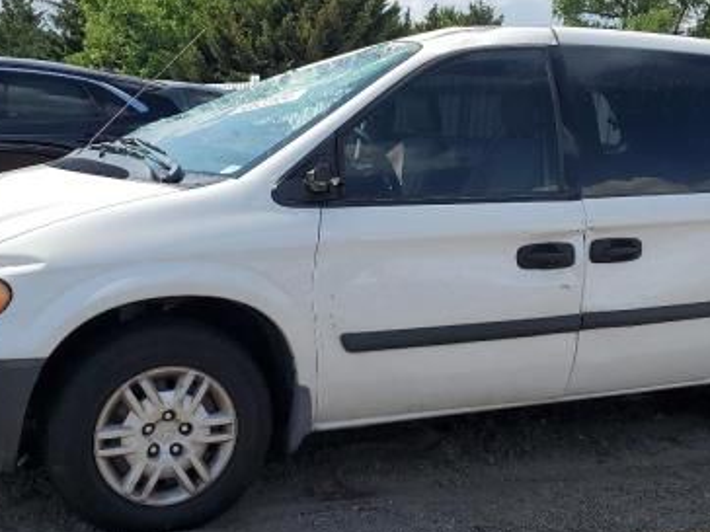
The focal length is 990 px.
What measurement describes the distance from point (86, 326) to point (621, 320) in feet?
7.07

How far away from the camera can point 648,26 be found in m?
52.9

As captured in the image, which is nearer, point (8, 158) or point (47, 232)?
point (47, 232)

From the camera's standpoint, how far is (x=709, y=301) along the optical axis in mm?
4370

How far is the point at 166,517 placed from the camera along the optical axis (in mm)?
3473

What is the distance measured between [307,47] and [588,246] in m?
31.7

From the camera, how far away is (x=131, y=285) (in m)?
3.29

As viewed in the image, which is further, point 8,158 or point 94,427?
point 8,158

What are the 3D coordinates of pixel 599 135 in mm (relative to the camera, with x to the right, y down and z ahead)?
(1028, -549, 4153)

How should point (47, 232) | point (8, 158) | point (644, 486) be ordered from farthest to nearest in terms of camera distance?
point (8, 158), point (644, 486), point (47, 232)

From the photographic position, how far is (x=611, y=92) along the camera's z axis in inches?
168

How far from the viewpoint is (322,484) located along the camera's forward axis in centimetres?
405

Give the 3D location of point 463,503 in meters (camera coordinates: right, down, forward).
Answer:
(0.42, 0.93, 3.89)

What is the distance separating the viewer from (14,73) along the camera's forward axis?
8553mm

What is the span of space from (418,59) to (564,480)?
1860mm

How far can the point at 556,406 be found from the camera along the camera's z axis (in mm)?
5121

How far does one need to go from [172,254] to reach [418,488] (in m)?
1.45

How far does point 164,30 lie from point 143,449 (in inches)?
1438

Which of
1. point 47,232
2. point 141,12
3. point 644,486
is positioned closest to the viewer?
point 47,232

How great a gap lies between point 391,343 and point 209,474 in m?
0.81

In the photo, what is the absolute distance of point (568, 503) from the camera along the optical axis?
3.95 metres

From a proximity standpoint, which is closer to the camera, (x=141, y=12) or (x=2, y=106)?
(x=2, y=106)

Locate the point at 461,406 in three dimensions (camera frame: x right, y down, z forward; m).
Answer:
(0.43, 0.56, 3.98)
